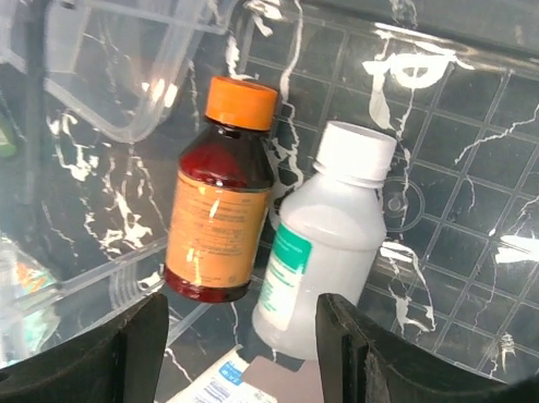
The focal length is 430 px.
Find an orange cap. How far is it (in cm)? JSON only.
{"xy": [238, 104], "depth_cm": 17.3}
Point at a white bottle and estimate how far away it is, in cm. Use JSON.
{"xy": [331, 234], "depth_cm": 16.6}
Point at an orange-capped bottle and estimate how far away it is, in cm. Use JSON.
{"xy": [226, 176], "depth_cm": 17.8}
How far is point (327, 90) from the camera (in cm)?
19.3
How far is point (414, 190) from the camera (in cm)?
19.3
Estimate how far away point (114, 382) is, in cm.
9.3
